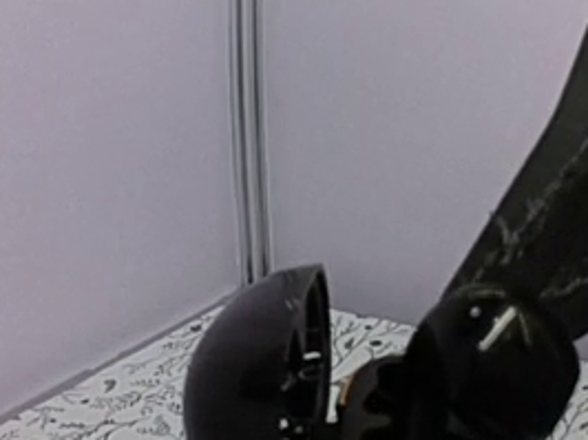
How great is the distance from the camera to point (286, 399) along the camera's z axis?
0.257 ft

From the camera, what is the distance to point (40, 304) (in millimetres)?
747

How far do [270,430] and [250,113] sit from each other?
2.991 feet

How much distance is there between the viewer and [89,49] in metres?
0.754

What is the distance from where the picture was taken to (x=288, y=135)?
964mm

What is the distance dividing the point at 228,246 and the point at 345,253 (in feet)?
0.515

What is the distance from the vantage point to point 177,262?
0.917 m

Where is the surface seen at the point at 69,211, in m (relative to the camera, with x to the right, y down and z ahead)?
(-0.234, -0.007, 0.764)

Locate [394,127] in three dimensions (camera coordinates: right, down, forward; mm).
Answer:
(117, -109, 871)

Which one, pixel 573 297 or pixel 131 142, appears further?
pixel 131 142

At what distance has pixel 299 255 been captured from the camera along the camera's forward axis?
1.004 m

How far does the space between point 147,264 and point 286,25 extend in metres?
0.338

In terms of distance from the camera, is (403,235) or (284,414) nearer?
(284,414)

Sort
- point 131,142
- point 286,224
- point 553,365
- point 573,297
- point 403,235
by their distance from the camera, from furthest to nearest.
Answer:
point 286,224 → point 403,235 → point 131,142 → point 573,297 → point 553,365

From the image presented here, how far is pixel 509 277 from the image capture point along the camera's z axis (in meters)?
0.092

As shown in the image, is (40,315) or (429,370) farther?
(40,315)

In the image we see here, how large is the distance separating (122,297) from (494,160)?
1.459 feet

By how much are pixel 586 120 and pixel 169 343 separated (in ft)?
2.547

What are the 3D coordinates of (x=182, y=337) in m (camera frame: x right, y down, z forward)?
(-0.128, 0.133, 0.850)

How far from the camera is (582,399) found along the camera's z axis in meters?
0.672

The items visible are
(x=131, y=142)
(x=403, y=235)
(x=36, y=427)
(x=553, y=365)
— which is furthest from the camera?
(x=403, y=235)

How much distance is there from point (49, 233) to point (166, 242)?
18.0cm

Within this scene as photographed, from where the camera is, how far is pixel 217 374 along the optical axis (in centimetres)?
8.1
